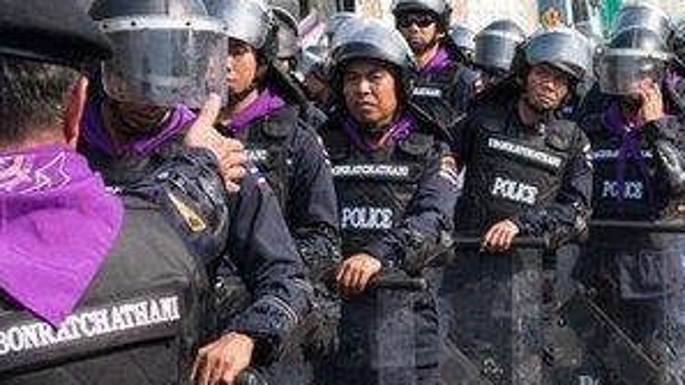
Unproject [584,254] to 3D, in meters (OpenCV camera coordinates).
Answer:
(1.00, 0.26, 10.07)

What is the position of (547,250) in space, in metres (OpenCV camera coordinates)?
(0.80, 0.22, 9.44)

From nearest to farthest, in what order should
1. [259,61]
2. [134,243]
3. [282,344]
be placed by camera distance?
[134,243]
[282,344]
[259,61]

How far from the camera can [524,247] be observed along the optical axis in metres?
8.99

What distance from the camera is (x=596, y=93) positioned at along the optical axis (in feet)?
35.5

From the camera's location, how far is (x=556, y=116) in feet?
32.3

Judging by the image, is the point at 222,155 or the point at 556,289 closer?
the point at 222,155

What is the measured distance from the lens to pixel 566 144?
9.72 metres

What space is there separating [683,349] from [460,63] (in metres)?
2.90

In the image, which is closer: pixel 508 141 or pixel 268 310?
pixel 268 310

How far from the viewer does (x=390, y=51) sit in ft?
28.0

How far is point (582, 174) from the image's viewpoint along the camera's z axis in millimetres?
9728

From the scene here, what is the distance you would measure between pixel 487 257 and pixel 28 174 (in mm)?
5663

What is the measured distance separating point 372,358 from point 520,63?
2478 mm

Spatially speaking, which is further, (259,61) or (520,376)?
(520,376)

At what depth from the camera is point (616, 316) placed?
1000 centimetres

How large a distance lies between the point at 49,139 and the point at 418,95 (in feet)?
28.3

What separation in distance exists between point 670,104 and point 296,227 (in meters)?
4.31

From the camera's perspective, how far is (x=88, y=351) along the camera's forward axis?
11.2 ft

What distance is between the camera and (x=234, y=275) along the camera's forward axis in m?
6.39

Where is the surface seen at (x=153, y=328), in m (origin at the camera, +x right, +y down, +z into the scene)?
(-0.27, 0.20, 3.53)

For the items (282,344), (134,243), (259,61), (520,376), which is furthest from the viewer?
(520,376)

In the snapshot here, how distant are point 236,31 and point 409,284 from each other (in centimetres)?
99
